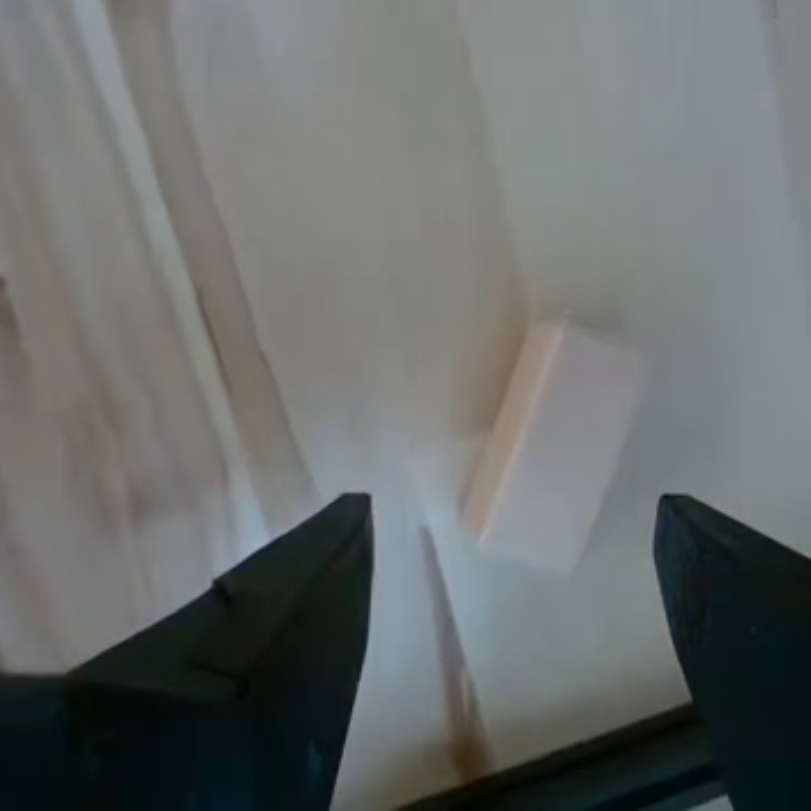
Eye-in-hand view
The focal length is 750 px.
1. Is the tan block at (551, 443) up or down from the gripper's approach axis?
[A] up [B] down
B
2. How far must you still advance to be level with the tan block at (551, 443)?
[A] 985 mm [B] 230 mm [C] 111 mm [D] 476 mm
C
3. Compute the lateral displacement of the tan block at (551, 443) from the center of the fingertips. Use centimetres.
1.7 cm right
